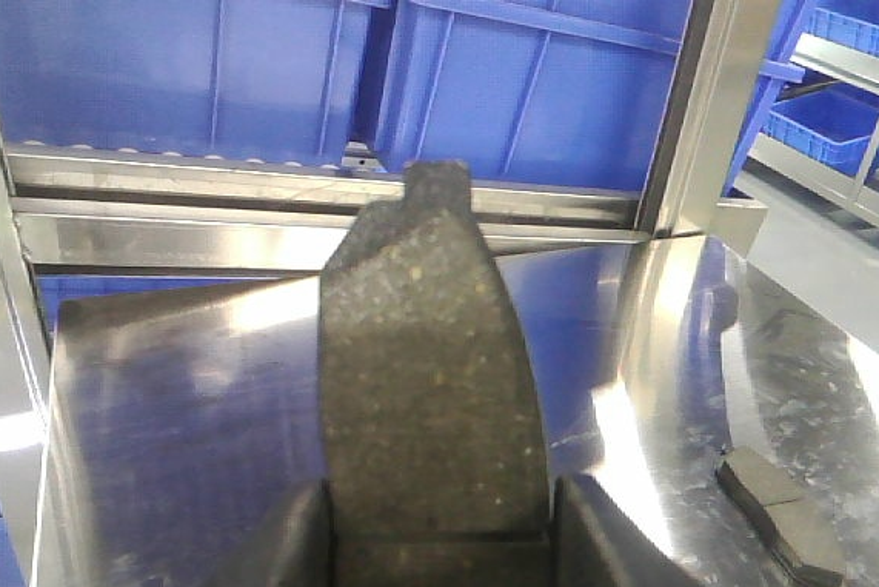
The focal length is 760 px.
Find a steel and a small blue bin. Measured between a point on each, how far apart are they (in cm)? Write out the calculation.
Steel: pixel (725, 45), depth: about 68.6 cm
Small blue bin: pixel (197, 77), depth: about 67.5 cm
Offset across the image: about 46.8 cm
Depth offset = 68.6 - 67.5 = 1.1 cm
Total distance = sqrt(offset across the image^2 + depth offset^2) = sqrt(46.8^2 + 1.1^2) = 46.8 cm
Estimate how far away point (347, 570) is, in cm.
11.2
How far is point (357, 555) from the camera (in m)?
0.112
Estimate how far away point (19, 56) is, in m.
0.619
